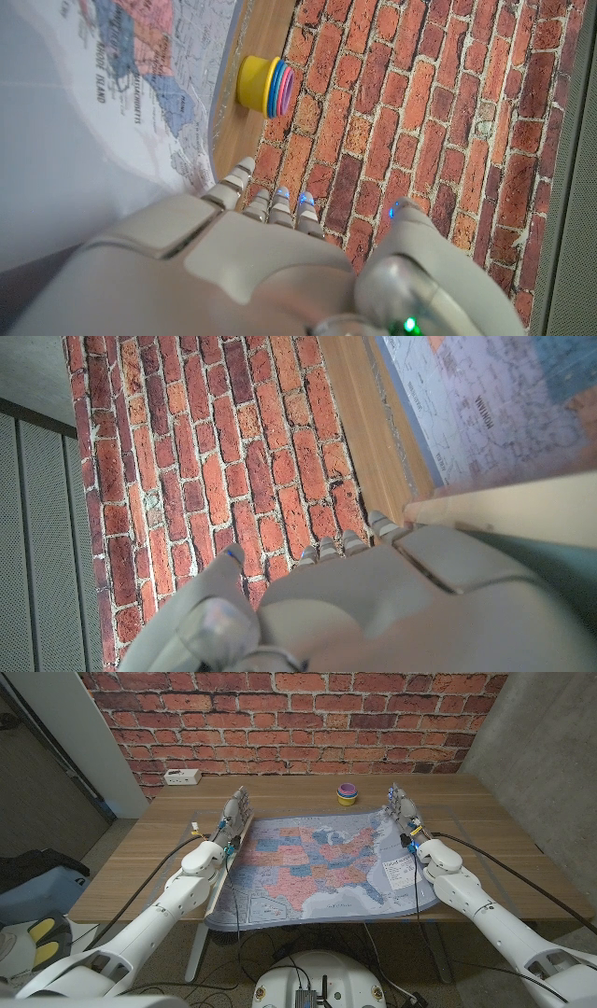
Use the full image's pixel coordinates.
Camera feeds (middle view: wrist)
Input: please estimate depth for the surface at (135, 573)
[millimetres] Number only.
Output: 621
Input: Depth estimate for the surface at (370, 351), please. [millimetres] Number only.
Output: 274
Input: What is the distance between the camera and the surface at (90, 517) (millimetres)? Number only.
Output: 627
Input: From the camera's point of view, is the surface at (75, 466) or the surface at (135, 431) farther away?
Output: surface at (75, 466)
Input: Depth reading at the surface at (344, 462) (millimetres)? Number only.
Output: 535
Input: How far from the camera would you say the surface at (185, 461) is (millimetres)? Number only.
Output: 606
